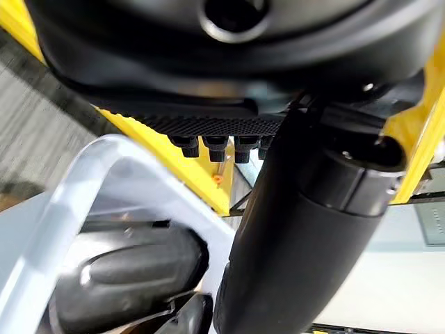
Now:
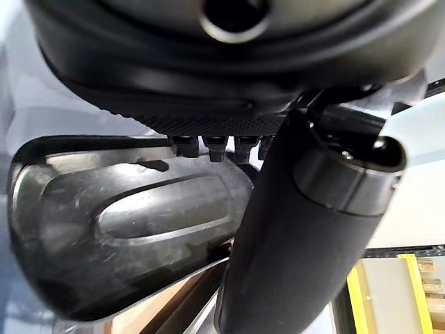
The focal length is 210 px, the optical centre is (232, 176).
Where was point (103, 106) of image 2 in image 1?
on the gripper
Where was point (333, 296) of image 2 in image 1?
on the gripper
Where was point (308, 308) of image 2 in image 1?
on the gripper
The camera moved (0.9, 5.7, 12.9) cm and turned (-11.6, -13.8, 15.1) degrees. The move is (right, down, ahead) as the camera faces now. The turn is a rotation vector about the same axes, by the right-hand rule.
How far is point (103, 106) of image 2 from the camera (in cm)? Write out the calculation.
Match in image 1: it moves with the camera, so can't triangulate
Estimated depth ≈ 6.3 cm
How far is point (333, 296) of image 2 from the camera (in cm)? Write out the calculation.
Match in image 1: it moves with the camera, so can't triangulate
Estimated depth ≈ 6.7 cm
